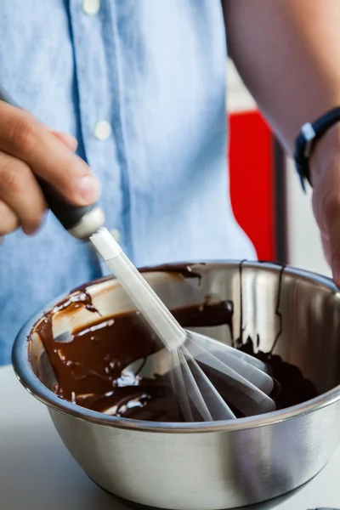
I want to know how far the whisk seen at (190, 352) is from the camera.
[1] 12.7 in [2] 27.8 in
[2] 27.8 in
What's the range from the camera to the surface at (267, 46)?
[1] 63.6 in [2] 35.0 in
[2] 35.0 in
What distance separates the surface at (14, 300) from the whisk seen at (190, 352)?
[1] 12.8 in [2] 8.1 in
[2] 8.1 in
The surface at (267, 46) from the surface at (119, 184), distance?
[1] 16.2 in [2] 10.6 in [3] 7.0 in [4] 24.5 in
[3] 7.0 in
the camera and the surface at (14, 300) more than 60 in apart?
[1] No [2] Yes
[1] No
